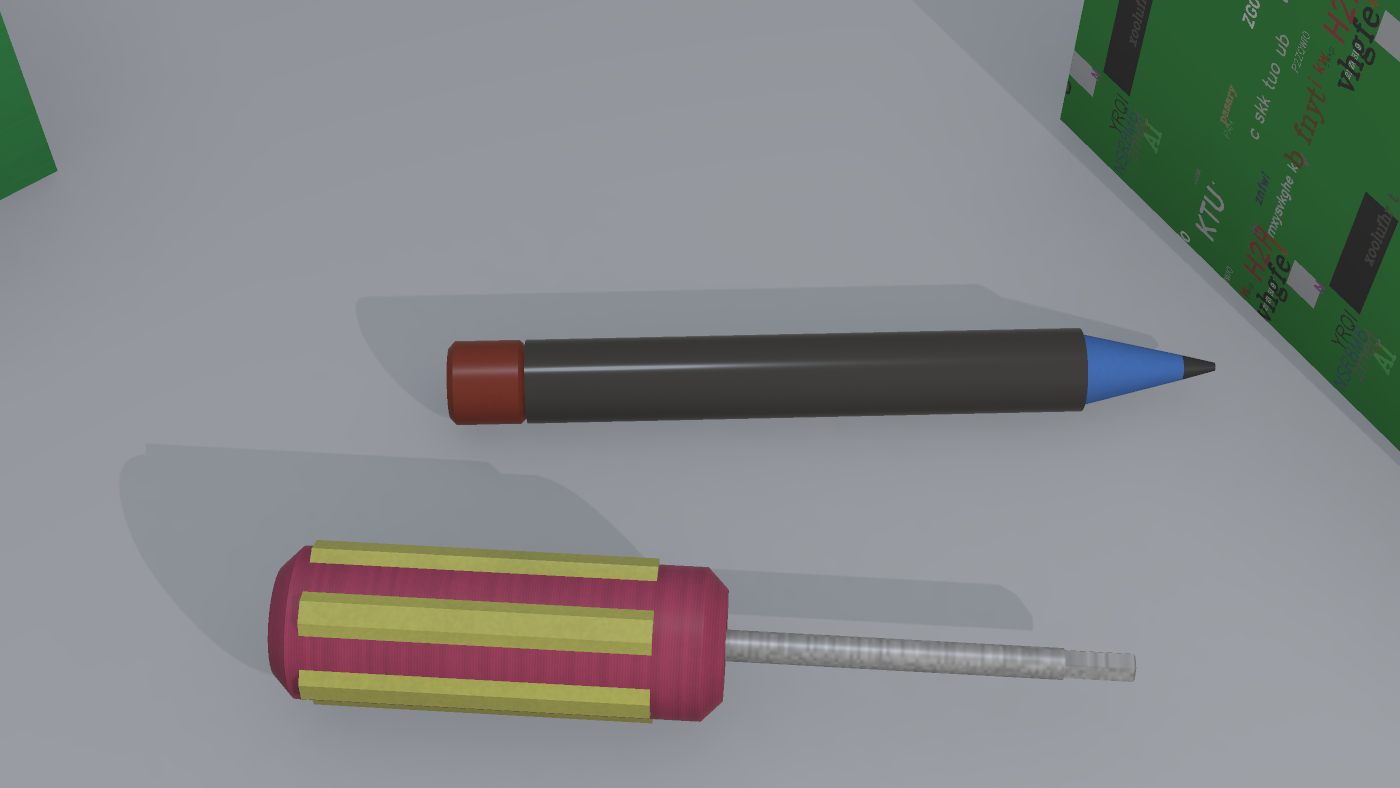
Depth estimate for the screwdriver @ (563, 636), please. Answer in a sentence.
Answer: In camera coordinates, the screwdriver @ (563, 636) has a depth of 29.8 cm.
At what distance from the camera does the marker @ (798, 375) appear? Answer in a sentence.
Answer: Seen from the camera, the marker @ (798, 375) lies at a depth of 33.7 cm.
What's the depth to the surface at (92, 675)? Answer in a sentence.
Answer: Measured from the camera, the surface at (92, 675) is 32.0 cm away.
What's the distance to the surface at (641, 559) from the camera position? Answer in a sentence.
Answer: The surface at (641, 559) lies at roughly 30.7 cm from the camera.
is the surface at (510, 580) closer than 16 cm to the camera
Reply YES or NO.
Answer: NO
Farther one, the surface at (1329, 189) or the surface at (1037, 27)? Answer in a sentence.
Answer: From the camera's viewpoint, the farther of the surface at (1329, 189) and the surface at (1037, 27) is the surface at (1037, 27).
Please give distance of the screwdriver @ (563, 636) from the surface at (1037, 27). Answer in a sentence.
Answer: The screwdriver @ (563, 636) and the surface at (1037, 27) sit about 16.2 cm from each other.
